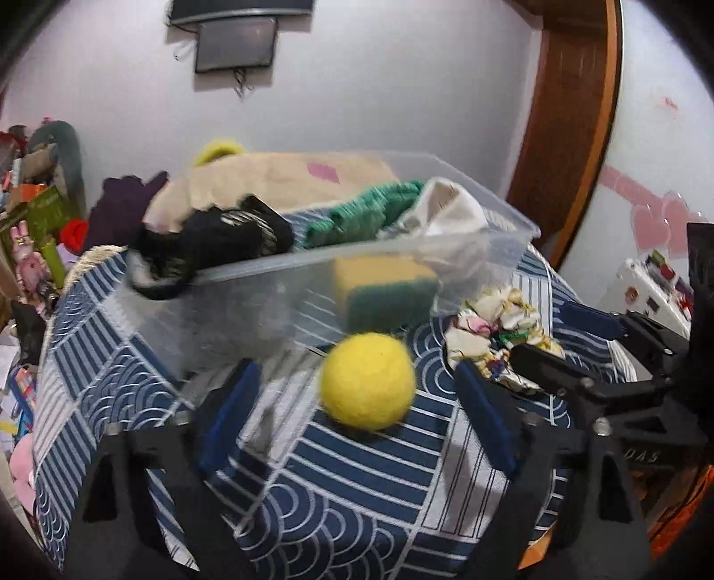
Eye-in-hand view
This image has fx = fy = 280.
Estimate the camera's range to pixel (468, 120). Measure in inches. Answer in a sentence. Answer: The camera sees pixel (468, 120) at a depth of 60.7 inches.
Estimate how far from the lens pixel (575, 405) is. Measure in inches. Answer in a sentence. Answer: The distance between the lens and pixel (575, 405) is 3.1 inches.
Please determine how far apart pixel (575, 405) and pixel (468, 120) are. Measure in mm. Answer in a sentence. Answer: The distance of pixel (575, 405) from pixel (468, 120) is about 2027 millimetres.
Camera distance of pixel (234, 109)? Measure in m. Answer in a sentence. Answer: The estimated depth of pixel (234, 109) from the camera is 1.070 metres.
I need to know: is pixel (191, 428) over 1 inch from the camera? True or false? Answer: true
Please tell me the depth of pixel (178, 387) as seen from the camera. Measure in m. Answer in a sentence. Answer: From the viewpoint of this photo, pixel (178, 387) is 0.133 metres away.
